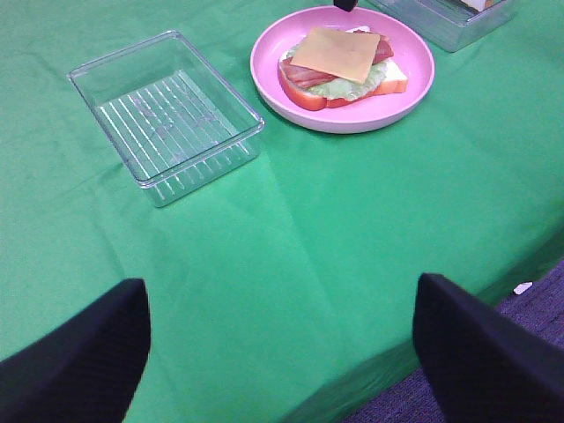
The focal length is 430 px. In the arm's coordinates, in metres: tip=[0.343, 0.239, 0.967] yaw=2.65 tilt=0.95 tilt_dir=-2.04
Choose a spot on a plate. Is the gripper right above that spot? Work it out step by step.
Plate: at (371, 114)
Where the gripper would land: (280, 417)
Gap right in the image ≈ 0.100 m
Gap up in the image ≈ 0.304 m
Image right, in the arm's axes = (cos(yaw), sin(yaw)) = (cos(2.65), sin(2.65)) = (-0.882, 0.472)
Image up, in the arm's axes = (-sin(yaw), cos(yaw)) = (-0.472, -0.882)
Move = gap right × image right + gap up × image up = 0.100 × (-0.882, 0.472) + 0.304 × (-0.472, -0.882) = (-0.232, -0.221) m
Goal = tip + move = (0.343, 0.239) + (-0.232, -0.221) = (0.111, 0.018) m
Distance to move = √((-0.232)² + (-0.221)²) = 0.320 m
Lined up (within 0.02 m)? 0.320 ≥ 0.02, so no
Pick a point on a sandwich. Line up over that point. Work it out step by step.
Sandwich: at (337, 68)
Where the gripper would land: (280, 417)
Gap right in the image ≈ 0.063 m
Gap up in the image ≈ 0.350 m
Image right, in the arm's axes = (cos(yaw), sin(yaw)) = (cos(2.65), sin(2.65)) = (-0.882, 0.472)
Image up, in the arm's axes = (-sin(yaw), cos(yaw)) = (-0.472, -0.882)
Move = gap right × image right + gap up × image up = 0.063 × (-0.882, 0.472) + 0.350 × (-0.472, -0.882) = (-0.221, -0.279) m
Goal = tip + move = (0.343, 0.239) + (-0.221, -0.279) = (0.122, -0.040) m
Distance to move = √((-0.221)² + (-0.279)²) = 0.356 m
Lined up already (within 0.02 m)? 0.356 ≥ 0.02, so no
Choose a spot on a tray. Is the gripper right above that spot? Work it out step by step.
Tray: at (181, 128)
Where the gripper would land: (280, 417)
Gap right in the image ≈ -0.113 m
Gap up in the image ≈ 0.288 m
Image right, in the arm's axes = (cos(yaw), sin(yaw)) = (cos(2.65), sin(2.65)) = (-0.882, 0.472)
Image up, in the arm's axes = (-sin(yaw), cos(yaw)) = (-0.472, -0.882)
Move = gap right × image right + gap up × image up = -0.113 × (-0.882, 0.472) + 0.288 × (-0.472, -0.882) = (-0.036, -0.307) m
Goal = tip + move = (0.343, 0.239) + (-0.036, -0.307) = (0.307, -0.068) m
Distance to move = √((-0.036)² + (-0.307)²) = 0.309 m
Lined up (within 0.02 m)? 0.309 ≥ 0.02, so no
